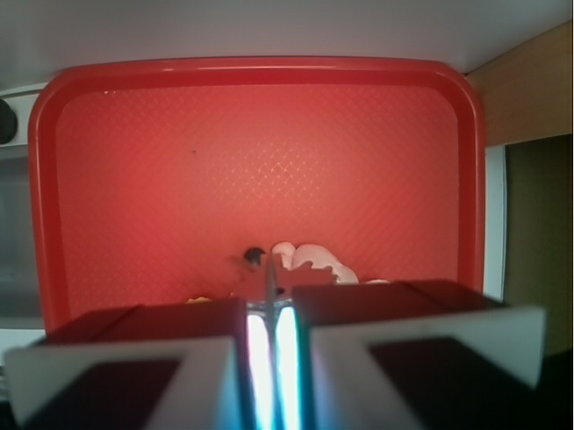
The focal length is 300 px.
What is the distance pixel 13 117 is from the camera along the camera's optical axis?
0.25 metres

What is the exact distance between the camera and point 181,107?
0.843ft

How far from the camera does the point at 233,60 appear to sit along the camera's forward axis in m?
0.25

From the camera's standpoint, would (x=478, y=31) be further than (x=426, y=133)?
No

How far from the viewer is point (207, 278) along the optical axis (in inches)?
10.58

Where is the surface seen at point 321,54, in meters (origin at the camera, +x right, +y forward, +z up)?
(0.042, 0.246, 0.140)

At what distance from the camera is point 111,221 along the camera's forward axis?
0.26 meters

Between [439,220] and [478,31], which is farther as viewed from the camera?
[439,220]

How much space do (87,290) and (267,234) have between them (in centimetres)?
17.4

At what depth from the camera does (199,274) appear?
26.8 cm

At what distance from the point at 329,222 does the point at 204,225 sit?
114mm

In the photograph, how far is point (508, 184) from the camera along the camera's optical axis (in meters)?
0.28

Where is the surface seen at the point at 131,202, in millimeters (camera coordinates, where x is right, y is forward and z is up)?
(-126, 260, 15)

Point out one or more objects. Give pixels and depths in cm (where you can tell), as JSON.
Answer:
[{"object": "silver keys", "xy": [269, 273]}, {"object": "plush toy", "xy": [314, 260], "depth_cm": 24.2}, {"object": "red tray", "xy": [179, 161], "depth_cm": 26.0}]

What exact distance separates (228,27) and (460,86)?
0.21m

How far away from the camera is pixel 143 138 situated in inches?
10.12

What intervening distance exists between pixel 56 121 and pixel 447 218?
371 mm
